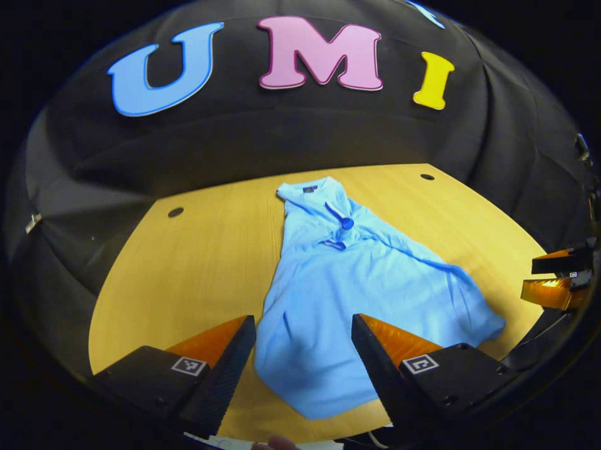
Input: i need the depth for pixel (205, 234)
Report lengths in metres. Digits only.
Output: 0.418
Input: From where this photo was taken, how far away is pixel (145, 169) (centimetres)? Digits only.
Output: 47.7
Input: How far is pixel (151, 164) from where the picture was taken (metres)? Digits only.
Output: 0.472
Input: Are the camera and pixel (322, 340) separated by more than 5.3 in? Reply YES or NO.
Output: YES
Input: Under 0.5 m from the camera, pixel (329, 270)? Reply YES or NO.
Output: YES
